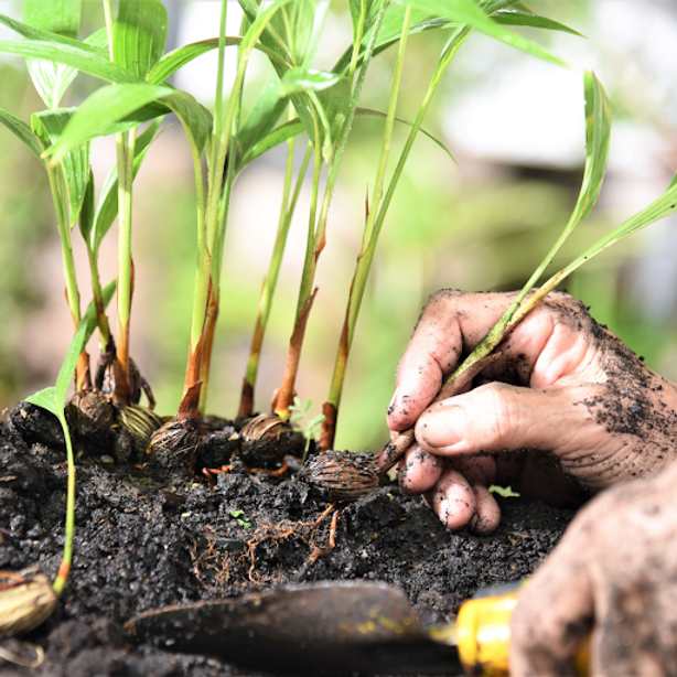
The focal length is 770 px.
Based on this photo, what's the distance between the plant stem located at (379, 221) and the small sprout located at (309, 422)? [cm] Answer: Approximately 9.0 centimetres
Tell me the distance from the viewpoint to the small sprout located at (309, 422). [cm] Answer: Approximately 32.6 centimetres
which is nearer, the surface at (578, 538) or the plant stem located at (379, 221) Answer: The surface at (578, 538)
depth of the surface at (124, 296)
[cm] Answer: Approximately 31.6 centimetres
